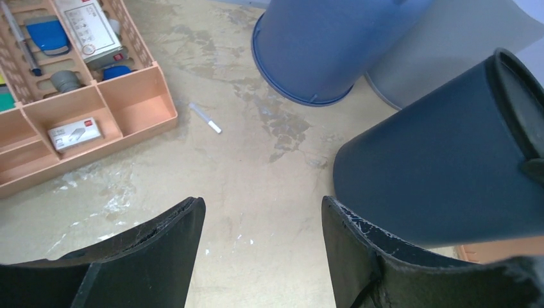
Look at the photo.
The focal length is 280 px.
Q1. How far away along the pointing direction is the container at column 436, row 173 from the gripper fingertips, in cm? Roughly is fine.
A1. 12 cm

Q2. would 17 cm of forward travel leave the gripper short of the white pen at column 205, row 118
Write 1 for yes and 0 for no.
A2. 1

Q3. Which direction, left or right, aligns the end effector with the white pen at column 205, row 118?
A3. Left

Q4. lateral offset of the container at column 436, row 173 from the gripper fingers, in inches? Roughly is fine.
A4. Right by 8 in

